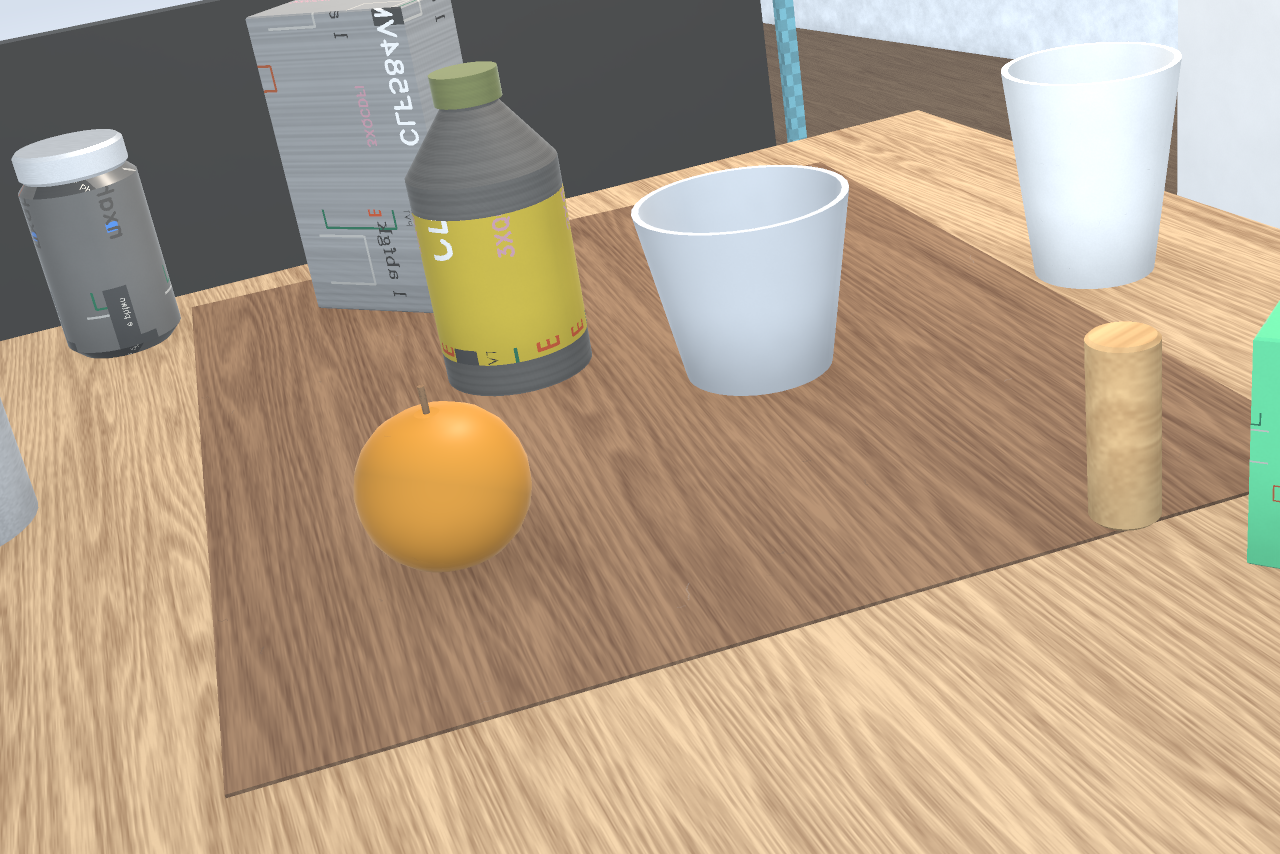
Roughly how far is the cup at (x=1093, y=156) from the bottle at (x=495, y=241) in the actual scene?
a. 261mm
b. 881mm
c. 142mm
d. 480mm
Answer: a.
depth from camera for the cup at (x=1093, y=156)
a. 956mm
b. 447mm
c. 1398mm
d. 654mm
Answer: d.
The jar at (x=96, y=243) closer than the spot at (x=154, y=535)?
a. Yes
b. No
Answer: b.
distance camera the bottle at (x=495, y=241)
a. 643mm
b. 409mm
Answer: a.
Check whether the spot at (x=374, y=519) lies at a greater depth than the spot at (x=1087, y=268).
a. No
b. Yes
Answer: a.
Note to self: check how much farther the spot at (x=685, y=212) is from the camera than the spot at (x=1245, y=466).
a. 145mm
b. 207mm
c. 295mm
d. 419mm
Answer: a.
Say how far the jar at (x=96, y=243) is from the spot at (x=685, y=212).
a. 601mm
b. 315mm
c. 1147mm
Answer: b.
